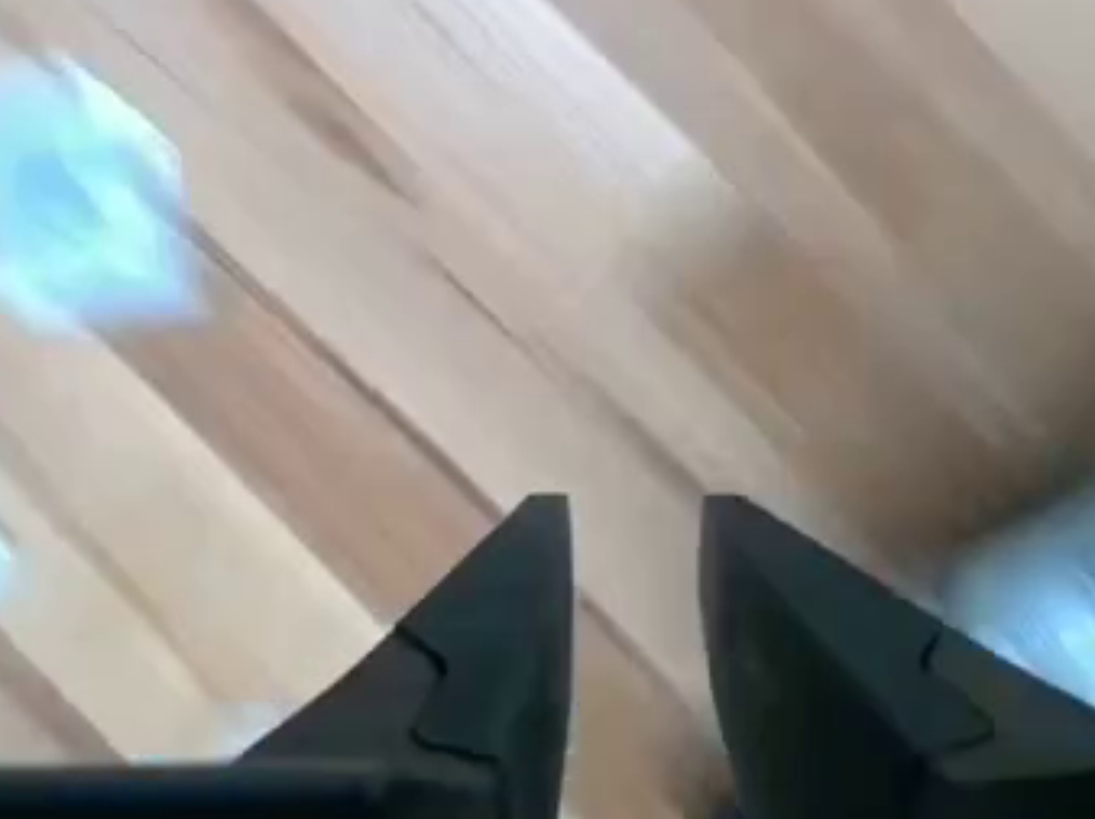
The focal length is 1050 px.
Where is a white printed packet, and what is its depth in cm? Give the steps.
Pixel: (56, 169)
Edges: (31, 61), (77, 332)
Apparent size = sqrt((77 - 31)^2 + (332 - 61)^2) = 275 px
Physical size: about 6.5 cm
Distance = focal length * physical size / apparent size = 1050 * 6.5 / 275 = 24.8 cm
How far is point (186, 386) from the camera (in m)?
0.251
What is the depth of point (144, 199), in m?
0.245
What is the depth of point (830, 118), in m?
0.197
